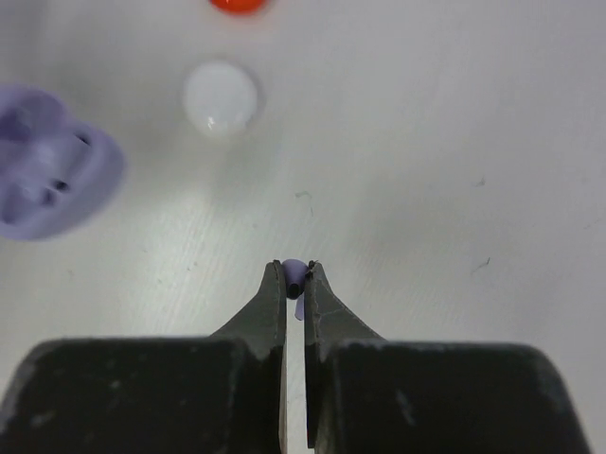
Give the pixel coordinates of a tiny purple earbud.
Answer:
(294, 265)

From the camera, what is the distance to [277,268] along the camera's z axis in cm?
13.5

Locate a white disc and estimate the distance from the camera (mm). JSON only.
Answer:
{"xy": [220, 95], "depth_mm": 240}

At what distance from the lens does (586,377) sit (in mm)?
266

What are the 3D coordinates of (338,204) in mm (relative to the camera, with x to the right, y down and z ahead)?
(25, -16, 260)

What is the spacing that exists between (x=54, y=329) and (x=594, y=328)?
392mm

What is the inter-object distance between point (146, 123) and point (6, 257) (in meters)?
0.14

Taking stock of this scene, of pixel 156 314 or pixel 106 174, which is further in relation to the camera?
pixel 156 314

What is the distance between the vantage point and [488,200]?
258 mm

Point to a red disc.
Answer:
(237, 4)

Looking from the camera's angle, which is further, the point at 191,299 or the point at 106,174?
the point at 191,299

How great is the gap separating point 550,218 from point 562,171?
0.03 m

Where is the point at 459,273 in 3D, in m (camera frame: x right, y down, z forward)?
(0.112, 0.032, 0.262)

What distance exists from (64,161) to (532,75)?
0.28m

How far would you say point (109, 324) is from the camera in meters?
0.27

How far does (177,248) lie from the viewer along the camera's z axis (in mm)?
264

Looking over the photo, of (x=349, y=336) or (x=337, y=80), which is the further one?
(x=337, y=80)

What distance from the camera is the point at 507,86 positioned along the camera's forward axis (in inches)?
9.95

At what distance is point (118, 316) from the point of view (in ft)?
0.88

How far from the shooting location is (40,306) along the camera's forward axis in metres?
0.27
